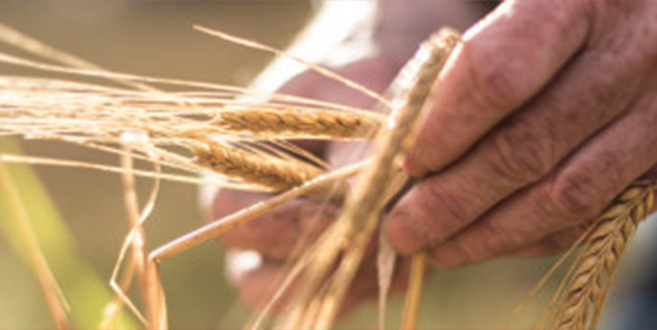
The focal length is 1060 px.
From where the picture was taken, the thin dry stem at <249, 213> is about 37.9 centimetres away.
